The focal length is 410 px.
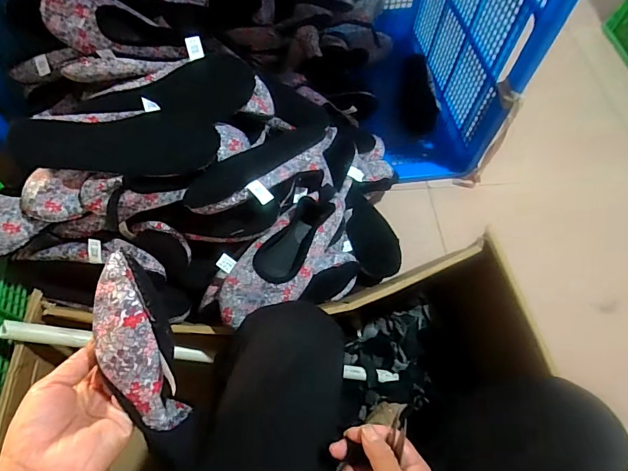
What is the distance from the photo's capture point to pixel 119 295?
12.09 inches

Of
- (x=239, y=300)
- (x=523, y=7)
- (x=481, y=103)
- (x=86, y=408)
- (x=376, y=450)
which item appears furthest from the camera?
(x=481, y=103)

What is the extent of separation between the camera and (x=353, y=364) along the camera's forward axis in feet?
2.651

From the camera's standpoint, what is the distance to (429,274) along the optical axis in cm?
64.8

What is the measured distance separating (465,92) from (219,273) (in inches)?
32.04

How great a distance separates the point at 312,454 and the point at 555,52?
198.8 centimetres

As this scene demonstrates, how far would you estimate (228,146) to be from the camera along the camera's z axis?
633mm

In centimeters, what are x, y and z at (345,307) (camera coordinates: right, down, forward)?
(4.7, 10.9, 63.0)

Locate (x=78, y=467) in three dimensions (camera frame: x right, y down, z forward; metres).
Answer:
(-0.163, 0.161, 0.279)

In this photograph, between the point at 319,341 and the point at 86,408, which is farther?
the point at 319,341

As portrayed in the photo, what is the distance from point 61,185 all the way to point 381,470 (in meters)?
0.524

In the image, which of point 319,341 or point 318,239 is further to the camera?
point 318,239

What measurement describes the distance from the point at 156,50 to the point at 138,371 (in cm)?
61.4

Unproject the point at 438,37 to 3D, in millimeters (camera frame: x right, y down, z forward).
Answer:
(347, -557, 1178)

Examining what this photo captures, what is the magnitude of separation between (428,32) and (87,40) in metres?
0.932

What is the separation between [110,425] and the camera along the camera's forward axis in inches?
12.38

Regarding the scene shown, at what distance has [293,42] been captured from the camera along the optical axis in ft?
3.167

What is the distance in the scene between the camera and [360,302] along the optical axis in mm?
638

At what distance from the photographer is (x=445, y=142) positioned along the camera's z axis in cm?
115.8

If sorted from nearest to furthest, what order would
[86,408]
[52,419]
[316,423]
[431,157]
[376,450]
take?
[52,419] < [86,408] < [376,450] < [316,423] < [431,157]

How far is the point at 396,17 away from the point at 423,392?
3.555 feet

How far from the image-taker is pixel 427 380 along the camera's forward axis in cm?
81.3

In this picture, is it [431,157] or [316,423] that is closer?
[316,423]
